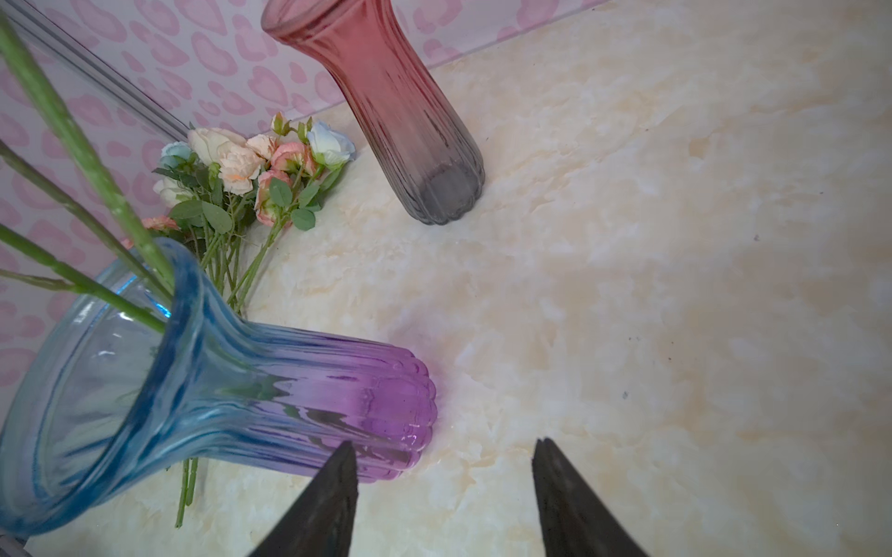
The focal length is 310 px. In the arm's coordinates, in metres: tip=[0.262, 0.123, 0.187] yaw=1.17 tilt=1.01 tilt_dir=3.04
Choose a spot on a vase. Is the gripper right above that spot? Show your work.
Vase: at (230, 389)
Going straight down, the gripper lands at: (537, 452)
Error right in the image ≈ -0.093 m
Error up in the image ≈ 0.024 m
Image right, in the arm's axes = (cos(yaw), sin(yaw)) = (cos(1.17), sin(1.17)) = (0.390, 0.921)
Image up, in the arm's axes = (-sin(yaw), cos(yaw)) = (-0.921, 0.390)
Move = error right × image right + error up × image up = -0.093 × (0.390, 0.921) + 0.024 × (-0.921, 0.390) = (-0.058, -0.076) m
Goal = tip + move = (0.262, 0.123) + (-0.058, -0.076) = (0.204, 0.047) m
Length of the move = √((-0.058)² + (-0.076)²) = 0.096 m
Lined up (within 0.02 m)? 0.096 ≥ 0.02, so no
